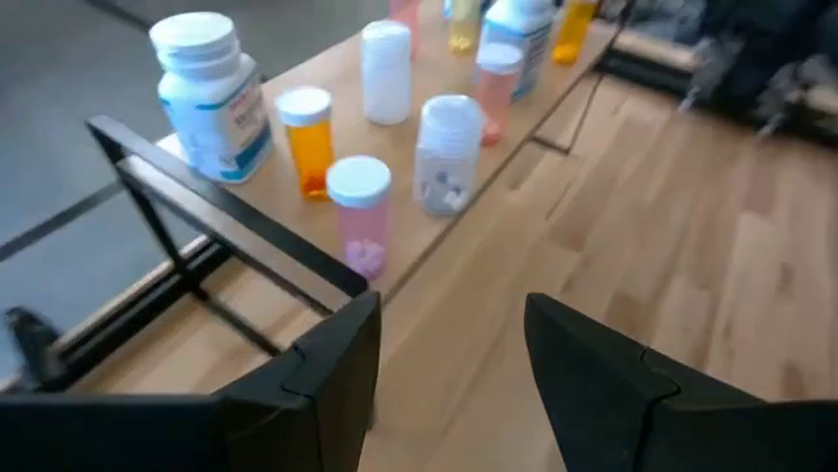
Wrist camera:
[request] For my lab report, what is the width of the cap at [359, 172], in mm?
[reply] 26 mm
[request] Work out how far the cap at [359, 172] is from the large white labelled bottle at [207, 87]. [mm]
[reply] 100 mm
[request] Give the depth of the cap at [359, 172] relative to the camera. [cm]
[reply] 18.0 cm
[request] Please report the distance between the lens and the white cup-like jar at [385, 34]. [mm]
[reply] 264 mm
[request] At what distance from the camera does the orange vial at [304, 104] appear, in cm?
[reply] 21.0 cm
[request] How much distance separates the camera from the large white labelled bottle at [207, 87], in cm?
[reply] 21.2 cm
